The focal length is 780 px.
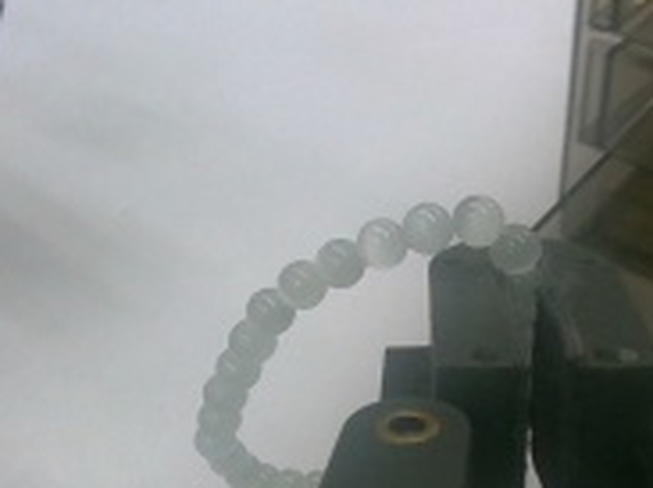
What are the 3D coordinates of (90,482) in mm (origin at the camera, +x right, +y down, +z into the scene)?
(-56, 58, 196)

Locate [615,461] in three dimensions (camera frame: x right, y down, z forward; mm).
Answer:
(30, 23, 75)

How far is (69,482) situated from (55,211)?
10.9cm

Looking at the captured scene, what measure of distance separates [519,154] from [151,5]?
0.657 ft

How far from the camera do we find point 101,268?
0.253 metres

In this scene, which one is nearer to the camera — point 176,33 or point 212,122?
point 212,122

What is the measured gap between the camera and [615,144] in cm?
19.9

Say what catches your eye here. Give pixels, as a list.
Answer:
- pale translucent bead bracelet [294,290]

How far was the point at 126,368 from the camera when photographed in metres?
0.222

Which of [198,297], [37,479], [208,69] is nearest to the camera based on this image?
[37,479]

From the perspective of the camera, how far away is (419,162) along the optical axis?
0.273m

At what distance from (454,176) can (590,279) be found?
17.5 centimetres

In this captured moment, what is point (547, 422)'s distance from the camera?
0.084m

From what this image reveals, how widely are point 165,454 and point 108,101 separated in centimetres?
17.1

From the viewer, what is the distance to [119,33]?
36.6 cm

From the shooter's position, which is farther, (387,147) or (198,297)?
(387,147)

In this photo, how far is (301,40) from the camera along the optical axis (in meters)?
0.345

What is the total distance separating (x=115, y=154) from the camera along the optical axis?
11.71 inches
